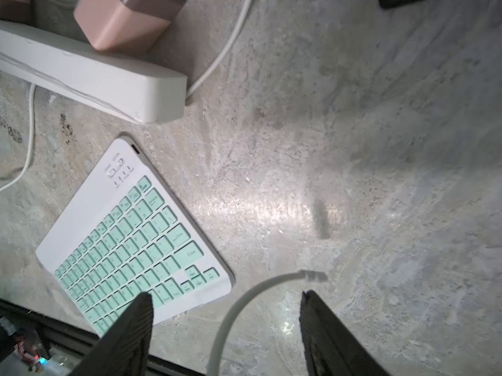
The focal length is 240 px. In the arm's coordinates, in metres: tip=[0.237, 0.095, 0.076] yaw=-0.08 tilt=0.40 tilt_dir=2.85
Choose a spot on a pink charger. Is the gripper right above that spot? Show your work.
Pink charger: at (130, 3)
Spot straight below the gripper: (268, 204)
Gap right in the image ≈ -0.068 m
Gap up in the image ≈ 0.110 m
Image right, in the arm's axes = (cos(yaw), sin(yaw)) = (cos(-0.08), sin(-0.08)) = (0.997, -0.080)
Image up, in the arm's axes = (-sin(yaw), cos(yaw)) = (0.080, 0.997)
Move = gap right * image right + gap up * image up = -0.068 * (0.997, -0.080) + 0.110 * (0.080, 0.997) = (-0.059, 0.115) m
Goal = tip + move = (0.237, 0.095) + (-0.059, 0.115) = (0.178, 0.210) m
Length of the move = sqrt((-0.059)^2 + 0.115^2) = 0.129 m
Lined up (within 0.02 m)? 0.129 >= 0.02, so no
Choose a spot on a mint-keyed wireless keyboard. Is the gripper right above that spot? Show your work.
Mint-keyed wireless keyboard: at (123, 244)
Spot straight below the gripper: (268, 204)
Gap right in the image ≈ -0.138 m
Gap up in the image ≈ -0.069 m
Image right, in the arm's axes = (cos(yaw), sin(yaw)) = (cos(-0.08), sin(-0.08)) = (0.997, -0.080)
Image up, in the arm's axes = (-sin(yaw), cos(yaw)) = (0.080, 0.997)
Move = gap right * image right + gap up * image up = -0.138 * (0.997, -0.080) + (-0.069) * (0.080, 0.997) = (-0.143, -0.058) m
Goal = tip + move = (0.237, 0.095) + (-0.143, -0.058) = (0.094, 0.037) m
Length of the move = sqrt((-0.143)^2 + (-0.058)^2) = 0.154 m
Lined up (within 0.02 m)? 0.154 >= 0.02, so no
